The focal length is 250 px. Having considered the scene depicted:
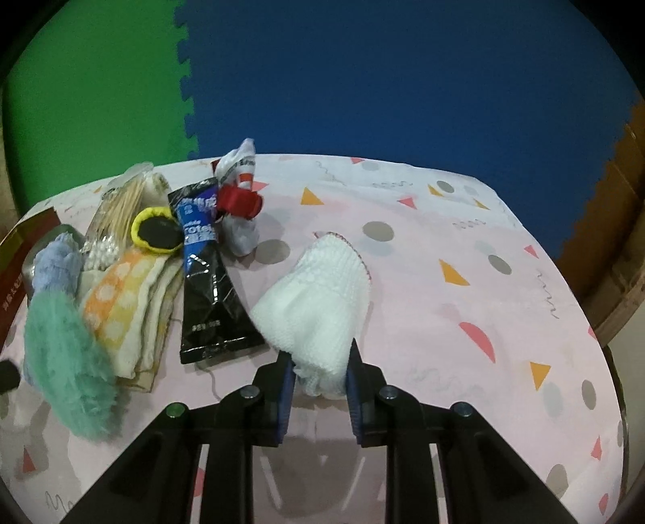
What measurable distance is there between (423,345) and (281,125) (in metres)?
0.372

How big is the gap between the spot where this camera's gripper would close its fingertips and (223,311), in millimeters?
57

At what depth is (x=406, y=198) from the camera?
29.4cm

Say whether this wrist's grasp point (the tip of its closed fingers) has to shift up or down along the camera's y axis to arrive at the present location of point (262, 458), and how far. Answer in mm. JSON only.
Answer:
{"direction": "down", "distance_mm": 53}

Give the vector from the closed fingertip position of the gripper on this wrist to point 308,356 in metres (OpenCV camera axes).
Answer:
(-0.005, -0.007, -0.037)

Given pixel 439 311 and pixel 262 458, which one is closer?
pixel 262 458

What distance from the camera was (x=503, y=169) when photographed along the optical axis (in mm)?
362

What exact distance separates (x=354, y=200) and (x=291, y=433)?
242mm

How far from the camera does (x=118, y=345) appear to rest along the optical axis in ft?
0.347

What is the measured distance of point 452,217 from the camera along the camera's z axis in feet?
0.897

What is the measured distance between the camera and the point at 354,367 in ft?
0.293

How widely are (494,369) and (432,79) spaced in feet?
1.350

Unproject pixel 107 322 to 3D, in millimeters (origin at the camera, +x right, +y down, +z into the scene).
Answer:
(-130, 27, 111)

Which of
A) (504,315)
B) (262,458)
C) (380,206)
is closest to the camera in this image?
(262,458)

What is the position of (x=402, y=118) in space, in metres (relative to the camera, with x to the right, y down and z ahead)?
(0.137, -0.260, 0.328)

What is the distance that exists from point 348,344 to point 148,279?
0.453ft

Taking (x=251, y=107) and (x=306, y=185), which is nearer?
(x=306, y=185)

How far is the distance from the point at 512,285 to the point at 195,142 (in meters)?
0.511

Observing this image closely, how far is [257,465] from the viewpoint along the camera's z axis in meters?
0.095

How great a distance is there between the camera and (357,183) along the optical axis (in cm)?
30.9

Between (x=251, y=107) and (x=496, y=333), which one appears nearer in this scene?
(x=496, y=333)

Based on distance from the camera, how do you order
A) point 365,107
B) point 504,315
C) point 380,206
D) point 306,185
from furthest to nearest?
1. point 365,107
2. point 306,185
3. point 380,206
4. point 504,315

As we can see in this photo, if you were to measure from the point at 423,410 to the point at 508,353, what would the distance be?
137 mm

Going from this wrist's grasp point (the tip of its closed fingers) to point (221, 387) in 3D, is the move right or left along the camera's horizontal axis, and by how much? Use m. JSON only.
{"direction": "left", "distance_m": 0.055}

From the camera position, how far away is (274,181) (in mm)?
296

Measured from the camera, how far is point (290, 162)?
34.5 cm

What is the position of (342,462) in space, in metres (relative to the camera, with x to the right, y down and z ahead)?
(0.012, 0.092, 0.100)
